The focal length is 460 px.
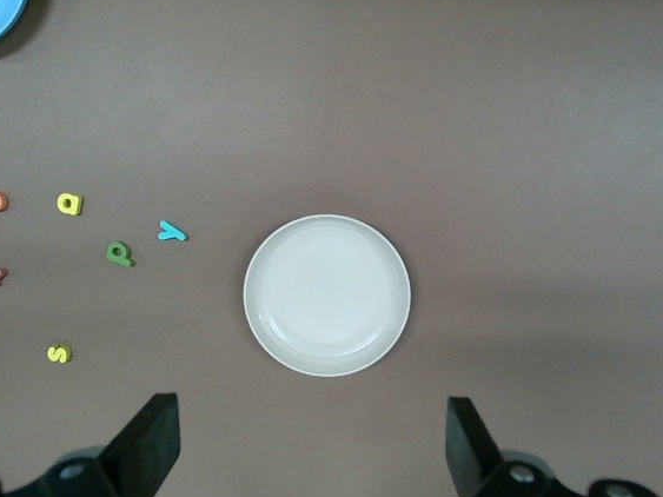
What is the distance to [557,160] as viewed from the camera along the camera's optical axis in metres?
0.53

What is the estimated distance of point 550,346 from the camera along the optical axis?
56.0 centimetres

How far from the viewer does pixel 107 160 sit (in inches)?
21.88

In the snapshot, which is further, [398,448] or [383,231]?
[398,448]

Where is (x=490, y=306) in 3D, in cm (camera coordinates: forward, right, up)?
(55.7, 19.6, -7.2)

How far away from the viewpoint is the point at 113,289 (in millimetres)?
581

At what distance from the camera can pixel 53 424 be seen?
0.62 meters

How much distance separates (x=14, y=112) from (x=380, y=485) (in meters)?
0.66

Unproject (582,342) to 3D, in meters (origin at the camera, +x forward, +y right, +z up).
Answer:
(0.557, 0.313, -0.117)

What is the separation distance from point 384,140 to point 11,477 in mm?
666

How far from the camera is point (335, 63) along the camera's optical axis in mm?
523

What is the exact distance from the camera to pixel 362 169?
54.0cm

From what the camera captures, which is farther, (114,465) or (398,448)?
(398,448)

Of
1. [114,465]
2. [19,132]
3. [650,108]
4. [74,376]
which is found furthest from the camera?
[74,376]

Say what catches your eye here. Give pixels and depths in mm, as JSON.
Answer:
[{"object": "beige plate", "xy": [327, 293], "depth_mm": 561}]

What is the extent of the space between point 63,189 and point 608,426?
74.7 cm

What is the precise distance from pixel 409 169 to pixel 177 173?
0.28 m

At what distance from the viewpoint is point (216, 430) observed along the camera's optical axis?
603 millimetres
